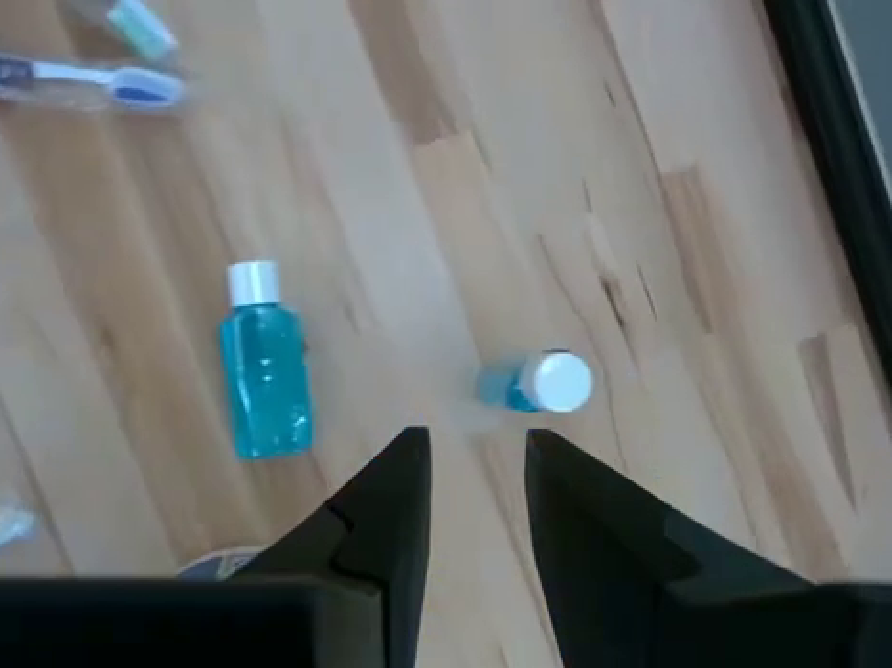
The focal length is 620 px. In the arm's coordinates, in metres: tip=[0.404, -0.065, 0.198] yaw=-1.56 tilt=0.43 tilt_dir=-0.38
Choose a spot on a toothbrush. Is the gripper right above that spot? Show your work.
Toothbrush: at (8, 77)
Going straight down, the gripper lands at: (370, 397)
Offset right in the image: about -0.166 m
Offset up in the image: about 0.148 m
Image right, in the arm's axes = (cos(yaw), sin(yaw)) = (cos(-1.56), sin(-1.56)) = (0.011, -1.000)
Image up, in the arm's axes = (-sin(yaw), cos(yaw)) = (1.000, 0.011)
Move = offset right * image right + offset up * image up = -0.166 * (0.011, -1.000) + 0.148 * (1.000, 0.011) = (0.146, 0.168) m
New position = tip + move = (0.404, -0.065) + (0.146, 0.168) = (0.550, 0.103) m
Distance to move = sqrt(0.146^2 + 0.168^2) = 0.223 m
Lined up (within 0.02 m)? 0.223 >= 0.02, so no
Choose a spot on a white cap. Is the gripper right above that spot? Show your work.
White cap: at (255, 274)
Going straight down, the gripper lands at: (370, 397)
Offset right in the image: about -0.054 m
Offset up in the image: about 0.058 m
Image right, in the arm's axes = (cos(yaw), sin(yaw)) = (cos(-1.56), sin(-1.56)) = (0.011, -1.000)
Image up, in the arm's axes = (-sin(yaw), cos(yaw)) = (1.000, 0.011)
Move = offset right * image right + offset up * image up = -0.054 * (0.011, -1.000) + 0.058 * (1.000, 0.011) = (0.057, 0.055) m
New position = tip + move = (0.404, -0.065) + (0.057, 0.055) = (0.461, -0.010) m
Distance to move = sqrt(0.057^2 + 0.055^2) = 0.079 m
Lined up (within 0.02 m)? 0.079 >= 0.02, so no
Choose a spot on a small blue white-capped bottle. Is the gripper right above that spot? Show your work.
Small blue white-capped bottle: at (540, 383)
Going straight down, the gripper lands at: (370, 397)
Offset right in the image: about 0.056 m
Offset up in the image: about 0.009 m
Image right, in the arm's axes = (cos(yaw), sin(yaw)) = (cos(-1.56), sin(-1.56)) = (0.011, -1.000)
Image up, in the arm's axes = (-sin(yaw), cos(yaw)) = (1.000, 0.011)
Move = offset right * image right + offset up * image up = 0.056 * (0.011, -1.000) + 0.009 * (1.000, 0.011) = (0.010, -0.056) m
New position = tip + move = (0.404, -0.065) + (0.010, -0.056) = (0.414, -0.121) m
Distance to move = sqrt(0.010^2 + (-0.056)^2) = 0.057 m
Lined up (within 0.02 m)? 0.057 >= 0.02, so no
